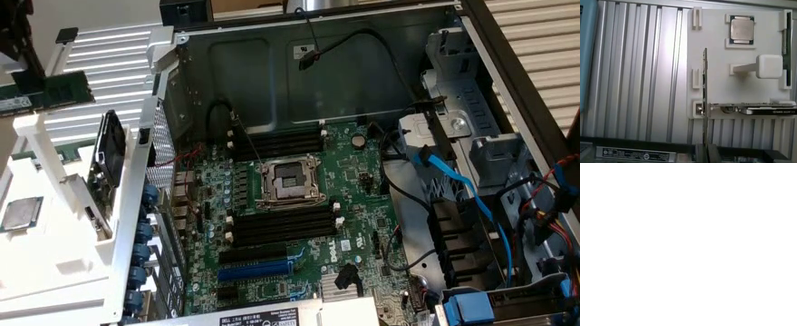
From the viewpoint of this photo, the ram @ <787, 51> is 37 cm away.
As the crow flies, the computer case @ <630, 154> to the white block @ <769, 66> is 28 cm.
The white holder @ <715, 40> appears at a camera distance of 38 cm.
